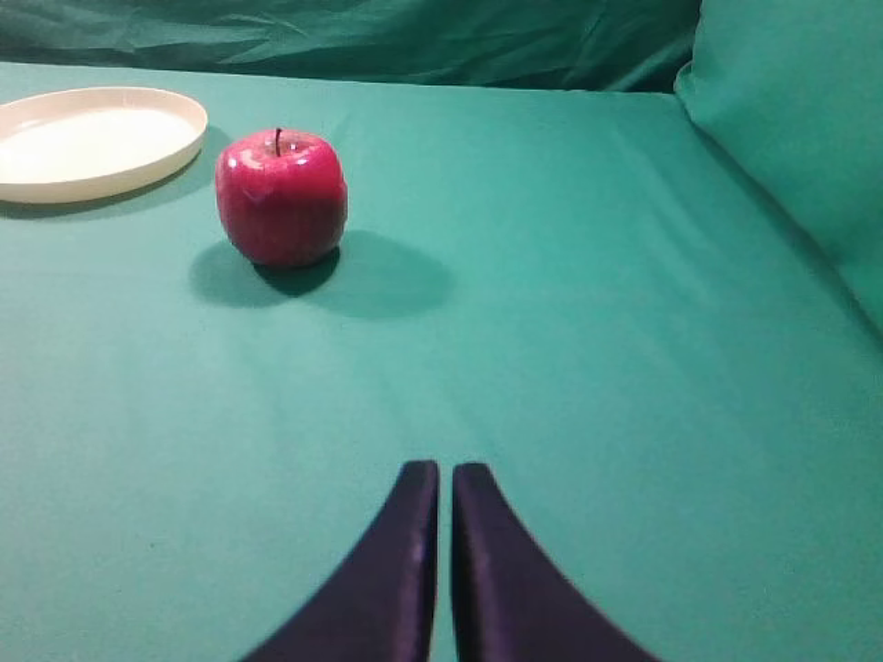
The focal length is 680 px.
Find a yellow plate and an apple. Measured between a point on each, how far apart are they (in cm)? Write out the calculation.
Yellow plate: pixel (97, 137), depth ≈ 55.5 cm
Apple: pixel (280, 196), depth ≈ 37.0 cm
Offset in the image plane ≈ 20.7 cm
Depth offset = 55.5 − 37.0 = 18.5 cm
Total distance = √(offset in the image plane² + depth offset²) = √(20.7² + 18.5²) = 27.8 cm
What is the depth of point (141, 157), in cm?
52.5
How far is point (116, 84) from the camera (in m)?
0.657
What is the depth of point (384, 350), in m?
0.356
